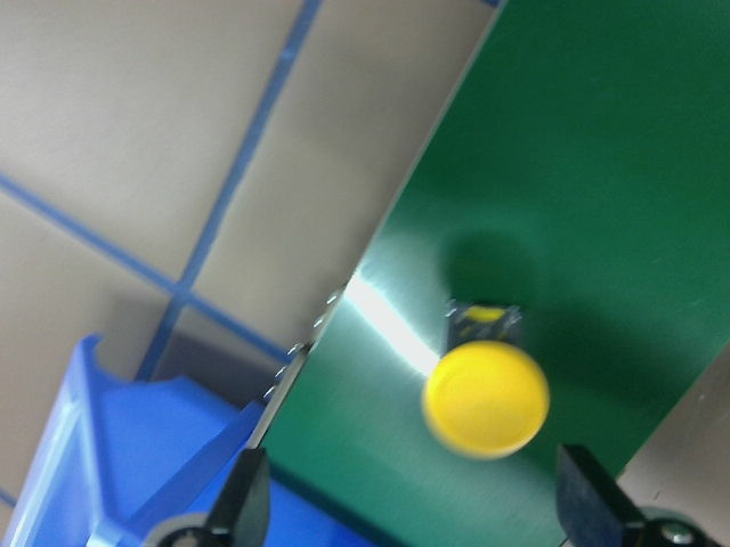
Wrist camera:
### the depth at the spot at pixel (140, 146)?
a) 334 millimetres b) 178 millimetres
a

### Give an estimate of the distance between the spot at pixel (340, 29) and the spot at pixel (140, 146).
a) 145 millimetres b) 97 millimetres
a

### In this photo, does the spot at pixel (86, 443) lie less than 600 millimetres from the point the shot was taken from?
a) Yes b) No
a

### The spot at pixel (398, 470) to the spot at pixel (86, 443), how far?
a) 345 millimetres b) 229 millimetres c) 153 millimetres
c

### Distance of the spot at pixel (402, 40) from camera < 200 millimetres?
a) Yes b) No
b

